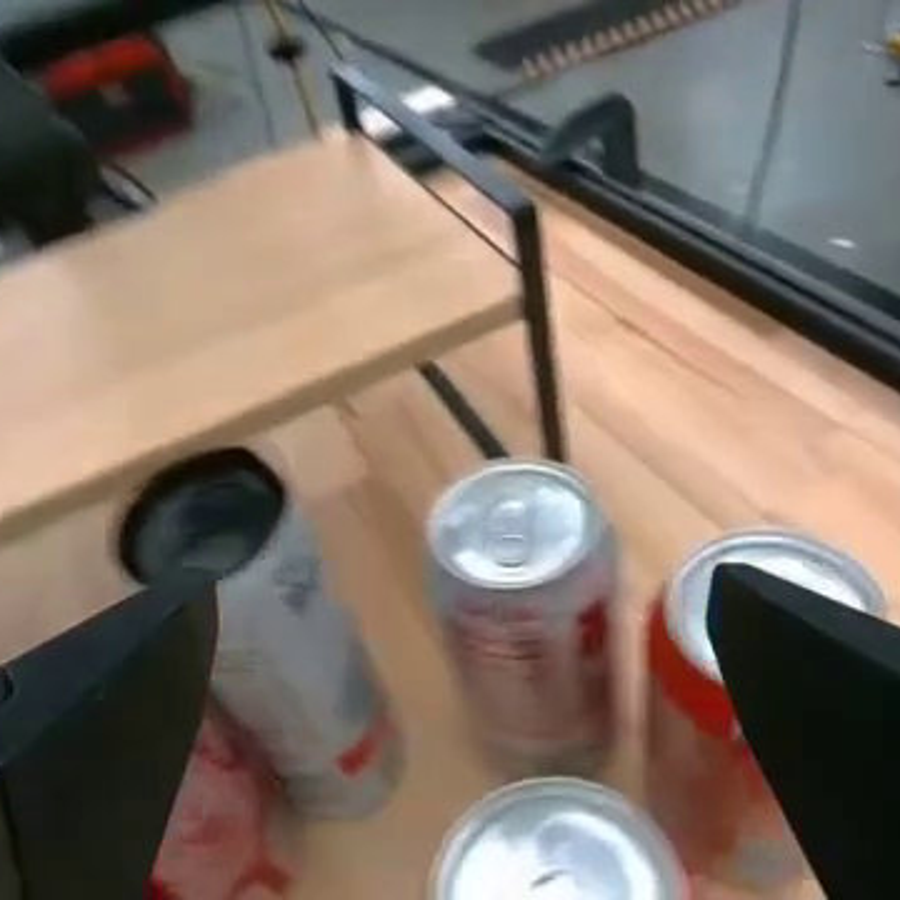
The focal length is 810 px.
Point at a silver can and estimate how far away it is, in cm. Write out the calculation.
Pixel: (556, 841)
Edges: (446, 838), (663, 838)
Size in pixels = 663 - 446 = 217 px
Real size ≈ 5.1 cm
Depth = focal length * real size / size in pixels = 810 * 5.1 / 217 = 19.0 cm
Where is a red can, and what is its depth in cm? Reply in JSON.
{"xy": [711, 798], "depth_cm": 23.2}
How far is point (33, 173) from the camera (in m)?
0.57
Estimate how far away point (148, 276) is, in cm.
37.6
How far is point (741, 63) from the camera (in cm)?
273.6
